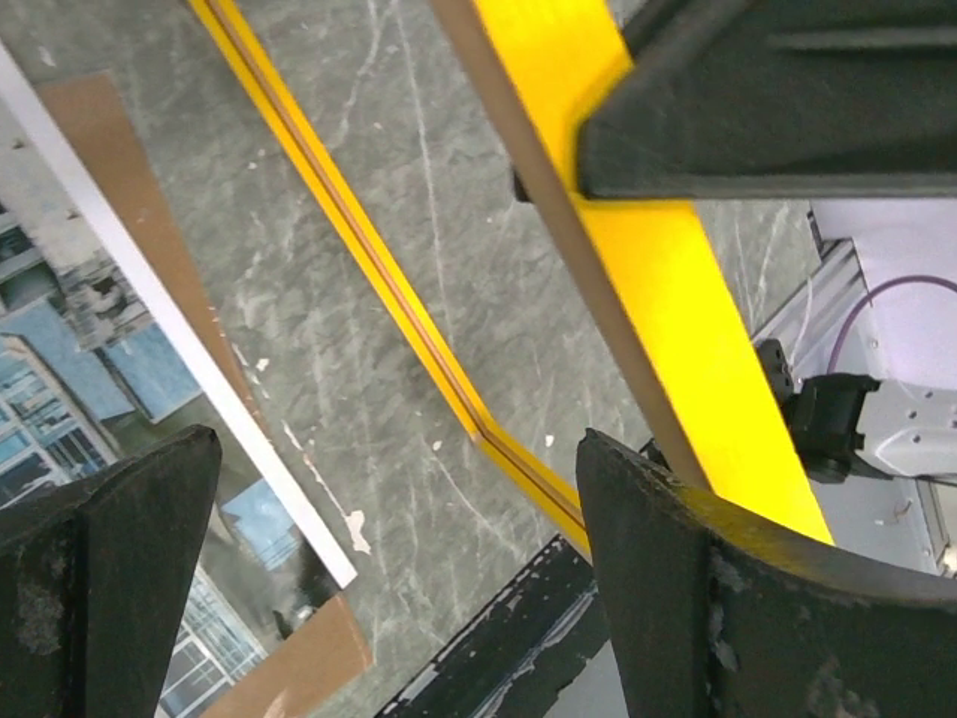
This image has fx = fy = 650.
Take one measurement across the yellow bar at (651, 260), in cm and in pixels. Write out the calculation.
Actual size: about 2.3 cm
Edges: (583, 295), (704, 233)
Apparent size = sqrt((704 - 583)^2 + (295 - 233)^2) = 136 px
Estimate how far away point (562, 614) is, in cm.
53.9
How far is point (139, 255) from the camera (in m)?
0.36
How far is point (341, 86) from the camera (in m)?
0.42
